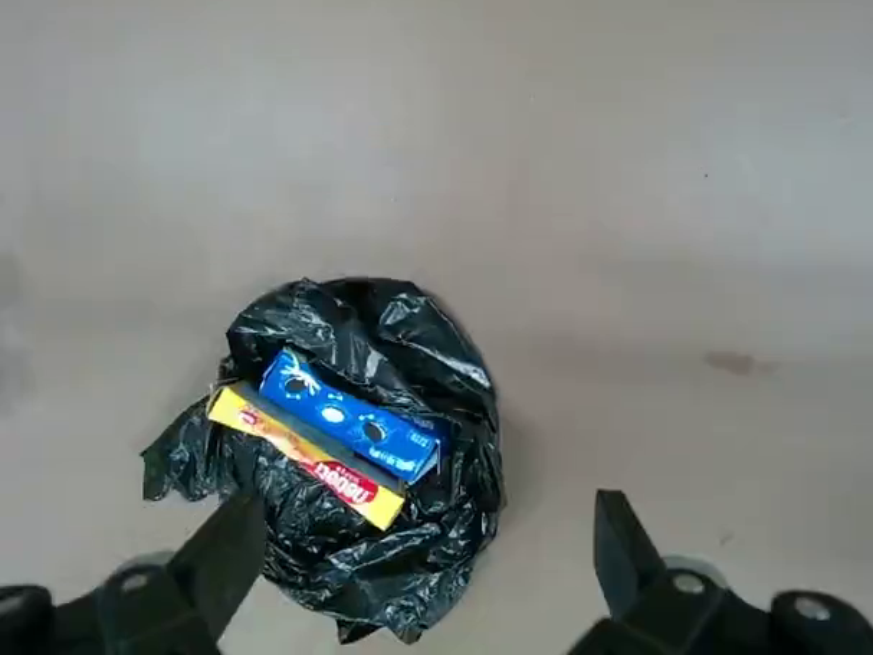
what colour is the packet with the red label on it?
It's mostly yellow.
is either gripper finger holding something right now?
No, the gripper is open and empty.
Hey, is the hand aimed at the glossy black thin plastic bag near (x=419, y=382) to within about 4 cm?
No.
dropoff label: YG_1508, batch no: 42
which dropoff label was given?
YG_1508
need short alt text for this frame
Blue and yellow packets in a black plastic bag
